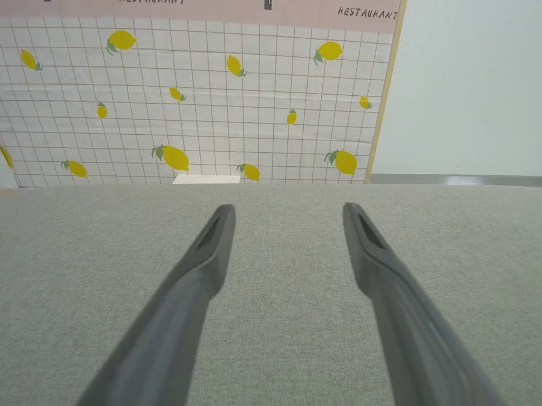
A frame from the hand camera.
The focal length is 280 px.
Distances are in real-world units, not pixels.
Prompt: How far from point (x=362, y=197) is point (x=96, y=97)? Answer in a sentence.
Response: The real-world distance between point (x=96, y=97) and point (x=362, y=197) is approximately 85.5 cm.

Prompt: Give me the range from the camera to point (x=518, y=119). Tell me briefly.
Response: Point (x=518, y=119) lies at roughly 109.8 cm from the camera.

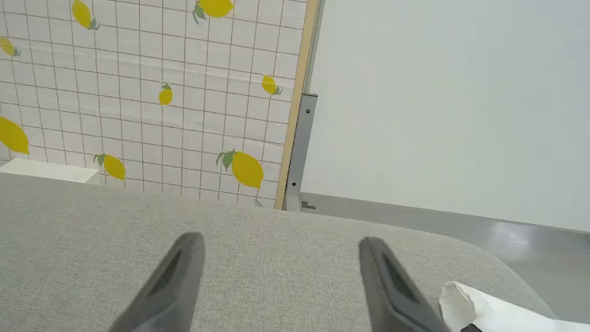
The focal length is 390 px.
Prompt: How far from the wheeled metal stand located at (x=513, y=85) is point (x=348, y=137)? Answer in a sentence.
Response: The real-world distance between point (x=348, y=137) and the wheeled metal stand located at (x=513, y=85) is approximately 44.0 cm.

Prompt: Give me the range from the camera to the wheeled metal stand located at (x=513, y=85). Answer in a sentence.
Response: The wheeled metal stand located at (x=513, y=85) lies at roughly 108.5 cm from the camera.

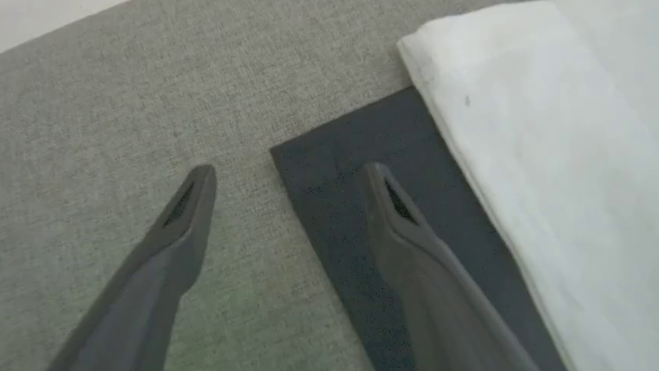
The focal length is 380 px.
Prompt: How far from point (x=139, y=70) is point (x=177, y=165)? Answer in a sentence.
Response: The real-world distance between point (x=177, y=165) and point (x=139, y=70) is approximately 4.0 cm.

Prompt: Give me the range from the camera to point (x=509, y=34). Tell me briefly.
Response: Point (x=509, y=34) lies at roughly 13.0 cm from the camera.

